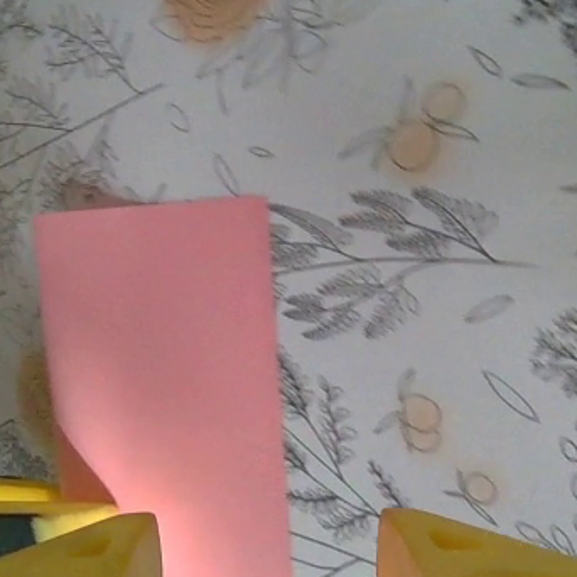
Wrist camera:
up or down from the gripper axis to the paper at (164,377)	Down.
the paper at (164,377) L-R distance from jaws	Left 3 cm.
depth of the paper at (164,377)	21 cm.
